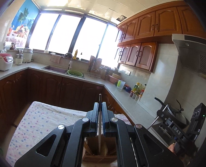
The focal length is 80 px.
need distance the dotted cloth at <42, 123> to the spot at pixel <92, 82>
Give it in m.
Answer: 1.051 m.
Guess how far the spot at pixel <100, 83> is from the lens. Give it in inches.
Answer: 53.9 in.
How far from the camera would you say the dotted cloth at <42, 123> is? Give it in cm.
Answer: 32.2 cm.
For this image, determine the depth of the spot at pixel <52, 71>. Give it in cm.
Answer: 113.2 cm.
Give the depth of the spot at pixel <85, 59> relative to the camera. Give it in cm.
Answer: 185.0 cm.
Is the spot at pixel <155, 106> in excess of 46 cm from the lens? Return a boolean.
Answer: True
